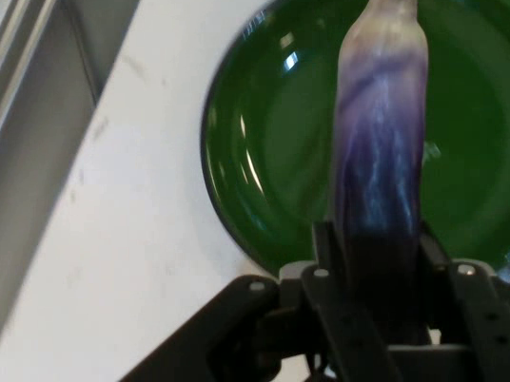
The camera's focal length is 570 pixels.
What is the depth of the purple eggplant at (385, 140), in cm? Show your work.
Physical span ≈ 2.4 cm
Opposite edges: (334, 138), (422, 142)
Apparent span = sqrt((422 - 334)^2 + (142 - 138)^2) = 88 px
Depth = focal length * physical span / apparent span = 570 * 2.4 / 88 = 15.5 cm
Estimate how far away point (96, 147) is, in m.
0.433
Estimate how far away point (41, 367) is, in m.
0.405
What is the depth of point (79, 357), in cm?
39.9
